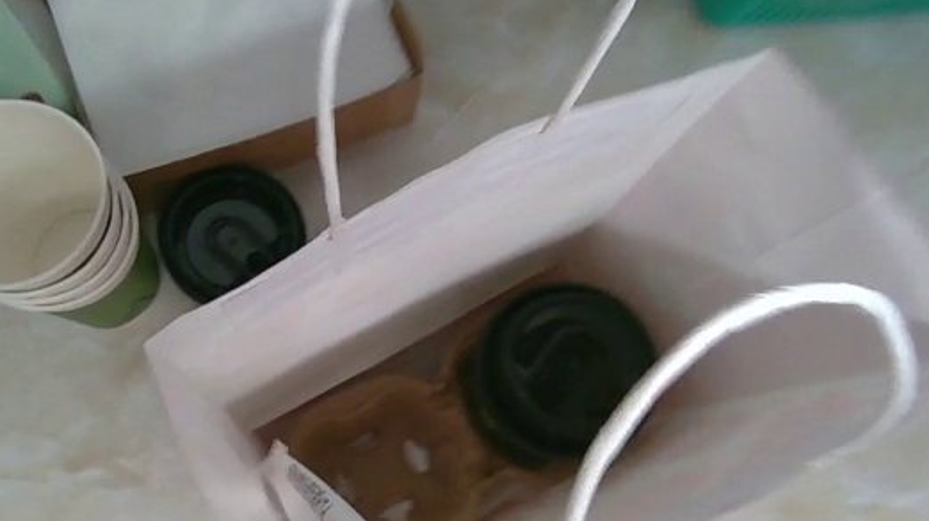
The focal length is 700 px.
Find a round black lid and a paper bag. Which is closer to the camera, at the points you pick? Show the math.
Round black lid: pixel (232, 221), depth ≈ 44.8 cm
Paper bag: pixel (710, 189), depth ≈ 26.5 cm
Depths: 26.5 < 44.8
Closer to the camera: paper bag
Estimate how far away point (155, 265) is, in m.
0.426
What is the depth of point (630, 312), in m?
0.350
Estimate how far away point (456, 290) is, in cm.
35.8
